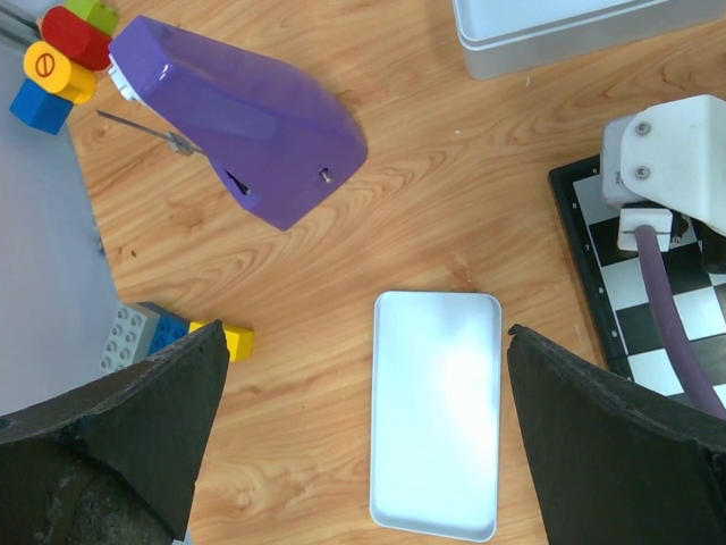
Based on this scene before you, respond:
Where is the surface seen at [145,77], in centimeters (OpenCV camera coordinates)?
(-10.7, -9.6, 24.3)

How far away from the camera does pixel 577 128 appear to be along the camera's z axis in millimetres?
366

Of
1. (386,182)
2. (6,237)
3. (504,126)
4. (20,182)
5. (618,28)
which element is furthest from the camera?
(20,182)

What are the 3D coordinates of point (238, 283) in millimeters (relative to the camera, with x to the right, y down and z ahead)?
(-113, 10, 449)

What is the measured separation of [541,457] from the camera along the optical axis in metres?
0.120

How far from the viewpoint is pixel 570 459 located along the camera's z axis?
0.340 ft

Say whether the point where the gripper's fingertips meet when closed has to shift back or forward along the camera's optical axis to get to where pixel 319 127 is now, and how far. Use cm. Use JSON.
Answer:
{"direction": "forward", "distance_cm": 19.7}

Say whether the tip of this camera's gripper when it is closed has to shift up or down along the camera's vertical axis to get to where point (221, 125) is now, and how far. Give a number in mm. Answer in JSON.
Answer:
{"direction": "up", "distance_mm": 105}

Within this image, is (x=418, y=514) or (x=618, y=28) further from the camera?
(x=418, y=514)

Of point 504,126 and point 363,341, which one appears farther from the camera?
point 363,341

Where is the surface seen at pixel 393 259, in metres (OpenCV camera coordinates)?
(0.025, -0.011, 0.406)

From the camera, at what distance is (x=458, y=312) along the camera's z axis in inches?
15.14

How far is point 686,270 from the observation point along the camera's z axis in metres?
0.327

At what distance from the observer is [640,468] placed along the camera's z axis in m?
0.077

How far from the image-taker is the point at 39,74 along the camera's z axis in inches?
18.90

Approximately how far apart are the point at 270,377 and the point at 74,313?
0.209 metres

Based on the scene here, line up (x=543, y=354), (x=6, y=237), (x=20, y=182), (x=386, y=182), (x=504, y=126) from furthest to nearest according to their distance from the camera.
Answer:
(x=20, y=182)
(x=6, y=237)
(x=386, y=182)
(x=504, y=126)
(x=543, y=354)

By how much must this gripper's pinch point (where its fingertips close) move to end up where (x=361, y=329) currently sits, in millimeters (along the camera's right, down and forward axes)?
(-2, 29, 263)

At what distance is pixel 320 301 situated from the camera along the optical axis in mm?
424

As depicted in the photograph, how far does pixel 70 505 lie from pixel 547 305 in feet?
1.147

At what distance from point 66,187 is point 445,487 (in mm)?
479

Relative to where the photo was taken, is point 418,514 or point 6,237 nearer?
point 418,514

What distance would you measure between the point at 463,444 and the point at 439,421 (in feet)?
0.082

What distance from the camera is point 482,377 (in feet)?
1.239

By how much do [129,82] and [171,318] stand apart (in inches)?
9.99

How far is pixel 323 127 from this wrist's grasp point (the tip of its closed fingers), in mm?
236
